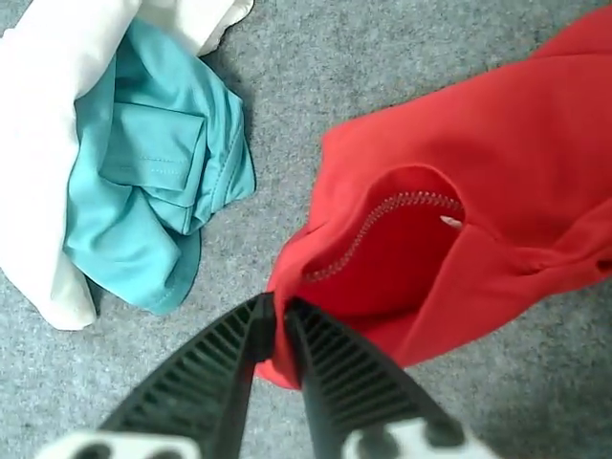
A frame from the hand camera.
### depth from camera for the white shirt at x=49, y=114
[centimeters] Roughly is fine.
I'd say 21 centimeters.

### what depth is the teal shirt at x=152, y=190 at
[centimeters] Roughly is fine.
It's about 25 centimeters away.

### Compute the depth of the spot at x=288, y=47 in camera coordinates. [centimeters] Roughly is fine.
26 centimeters from the camera.

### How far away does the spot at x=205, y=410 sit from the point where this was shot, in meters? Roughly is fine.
It's about 0.08 meters away.

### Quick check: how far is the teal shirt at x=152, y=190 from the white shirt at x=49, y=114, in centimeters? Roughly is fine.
Approximately 6 centimeters.

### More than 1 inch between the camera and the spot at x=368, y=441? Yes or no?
yes

